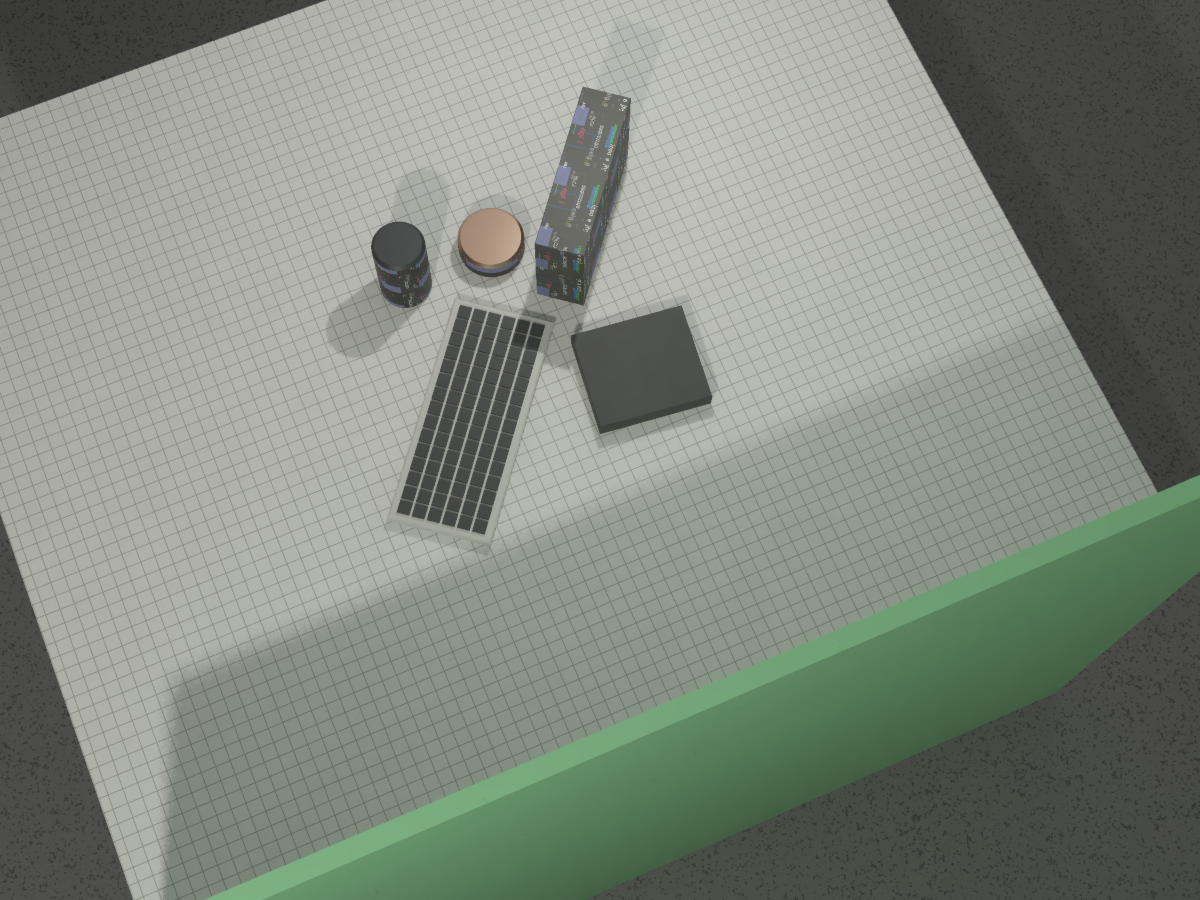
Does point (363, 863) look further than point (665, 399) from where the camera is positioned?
No

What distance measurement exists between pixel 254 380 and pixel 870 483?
30.59 inches

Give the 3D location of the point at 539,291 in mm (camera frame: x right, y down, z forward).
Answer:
(-77, -201, 2398)

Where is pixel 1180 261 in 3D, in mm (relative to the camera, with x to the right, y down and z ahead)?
(1008, -327, 3283)

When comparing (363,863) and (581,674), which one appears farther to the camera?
(581,674)

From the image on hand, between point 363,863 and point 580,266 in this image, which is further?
point 580,266

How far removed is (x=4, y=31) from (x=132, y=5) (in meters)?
0.232

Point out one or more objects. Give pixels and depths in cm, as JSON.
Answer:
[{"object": "can", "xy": [402, 264], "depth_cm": 228.6}]

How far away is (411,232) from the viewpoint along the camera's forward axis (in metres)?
2.300

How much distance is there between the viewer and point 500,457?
7.608 feet

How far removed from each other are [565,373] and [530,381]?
0.159ft

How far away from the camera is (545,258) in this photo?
2.297 metres

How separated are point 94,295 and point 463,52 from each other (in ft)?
1.904

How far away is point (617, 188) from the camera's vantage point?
244.9 cm

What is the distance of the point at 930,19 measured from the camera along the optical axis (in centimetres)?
343.4

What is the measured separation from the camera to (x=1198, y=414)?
3192mm

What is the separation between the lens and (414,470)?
2315 millimetres

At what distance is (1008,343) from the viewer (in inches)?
94.25
